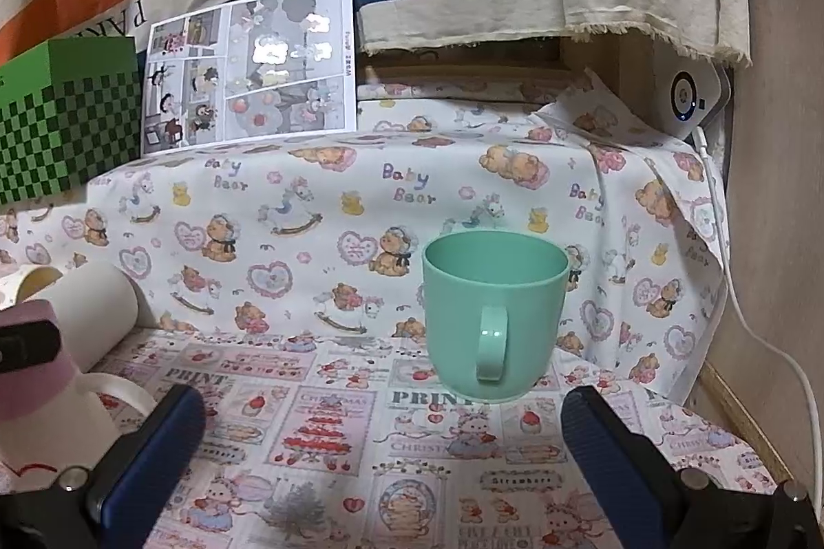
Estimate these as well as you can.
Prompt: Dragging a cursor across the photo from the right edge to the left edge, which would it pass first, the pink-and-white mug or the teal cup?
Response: the teal cup

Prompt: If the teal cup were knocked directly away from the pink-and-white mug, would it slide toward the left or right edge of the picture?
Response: right

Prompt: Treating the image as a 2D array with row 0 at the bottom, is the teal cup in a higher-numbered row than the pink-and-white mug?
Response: yes

